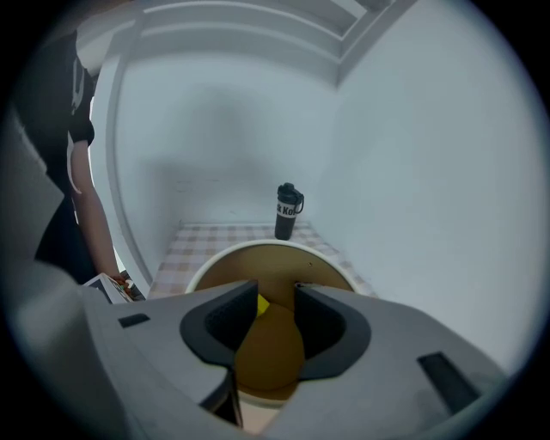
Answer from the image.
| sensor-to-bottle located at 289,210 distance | 17.9 inches |
